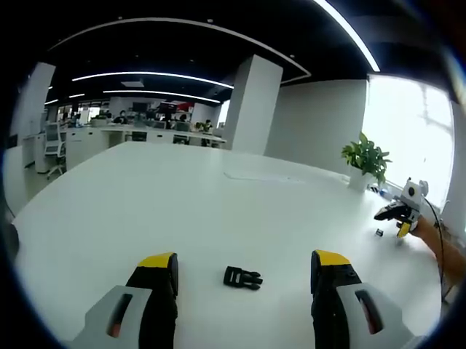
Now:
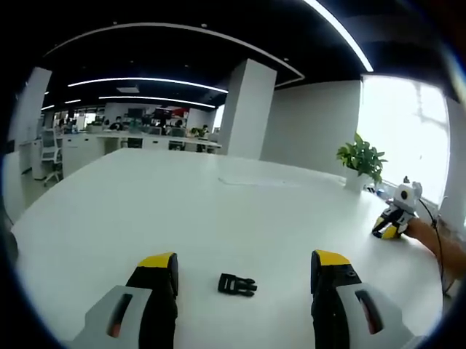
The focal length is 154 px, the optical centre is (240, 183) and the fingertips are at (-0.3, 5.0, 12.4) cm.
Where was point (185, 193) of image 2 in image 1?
[190, 186]
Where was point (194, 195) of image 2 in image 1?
[199, 188]
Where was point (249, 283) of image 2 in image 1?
[254, 276]
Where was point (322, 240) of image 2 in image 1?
[324, 237]
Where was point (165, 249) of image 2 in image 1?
[166, 246]
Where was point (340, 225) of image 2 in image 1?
[343, 222]
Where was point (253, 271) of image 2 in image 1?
[258, 265]
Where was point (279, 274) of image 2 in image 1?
[283, 269]
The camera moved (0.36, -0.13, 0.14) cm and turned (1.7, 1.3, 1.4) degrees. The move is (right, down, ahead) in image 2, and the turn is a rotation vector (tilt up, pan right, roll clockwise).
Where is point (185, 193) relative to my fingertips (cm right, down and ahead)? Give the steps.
Match in image 1: (190, 186)
Lens distortion: small
With the camera's turn undone = (190, 186) rotated by (-1.7, -1.3, -1.4) degrees = (186, 192)
Disparity in x = 186 - 185 = 1 px, too small to triangulate
Depth by eye: about 28.2 cm
Right of the camera: about -10.5 cm
Down from the camera: about 2.0 cm
Offset = (right, down, depth) - fingertips = (-10.5, 2.0, 28.2) - (-0.3, 5.0, 12.4) = (-10.2, -3.0, 15.8) cm
Would closing now pinch that exact spot? no
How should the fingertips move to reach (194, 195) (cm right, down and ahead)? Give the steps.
Match in image 1: (199, 188)
Lens distortion: small
With the camera's turn undone = (199, 188) rotated by (-1.7, -1.3, -1.4) degrees = (195, 194)
Disparity in x = 195 - 194 = 1 px, too small to triangulate
Depth by eye: about 28.5 cm
Right of the camera = (x - centre x) * depth / focal length = (194 - 240) * 28.5 / 154 = -8.5 cm
Down from the camera = (y - centre y) * depth / focal length = (195 - 183) * 28.5 / 154 = 2.2 cm
Offset = (right, down, depth) - fingertips = (-8.5, 2.2, 28.5) - (-0.3, 5.0, 12.4) = (-8.2, -2.8, 16.1) cm
Would closing now pinch that exact spot? no
